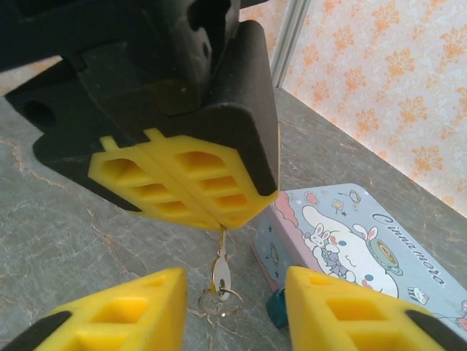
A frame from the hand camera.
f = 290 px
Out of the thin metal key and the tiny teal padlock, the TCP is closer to the thin metal key.
